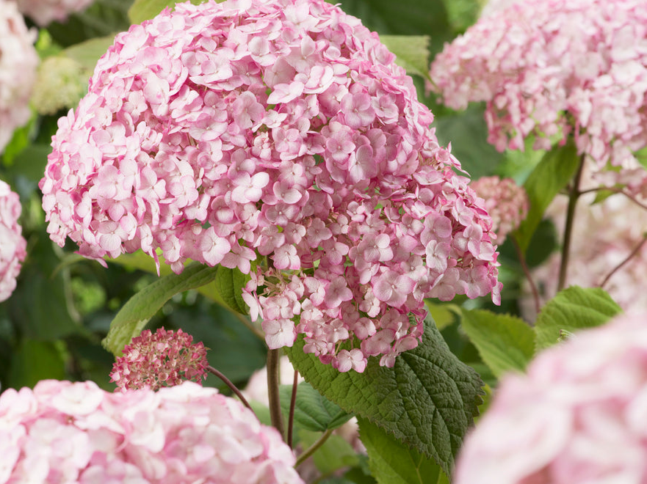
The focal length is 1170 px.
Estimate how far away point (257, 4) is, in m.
0.50
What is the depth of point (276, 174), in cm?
45.5
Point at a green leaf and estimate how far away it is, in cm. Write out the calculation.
Location: (407, 394)
Edges: (291, 361), (476, 412)
Size in the image = √((476 − 291)² + (412 − 361)²) = 192 px
Real size ≈ 8.0 cm
Depth = focal length × real size ÷ size in the image = 1170 × 8.0 ÷ 192 = 48.8 cm
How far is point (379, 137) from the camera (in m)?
0.46
